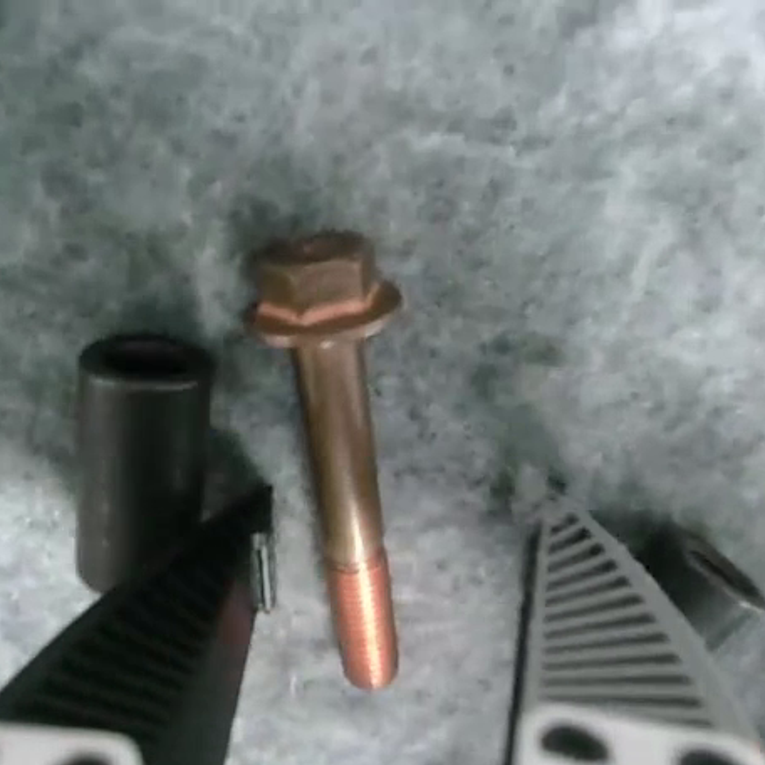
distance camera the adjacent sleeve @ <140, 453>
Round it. Approx. 10 cm.
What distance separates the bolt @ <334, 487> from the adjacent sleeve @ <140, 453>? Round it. Approx. 3 cm.
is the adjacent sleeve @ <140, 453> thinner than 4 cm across Yep.
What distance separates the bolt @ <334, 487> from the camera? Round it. Approx. 11 cm.
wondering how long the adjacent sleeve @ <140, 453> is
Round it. Approx. 3 cm.
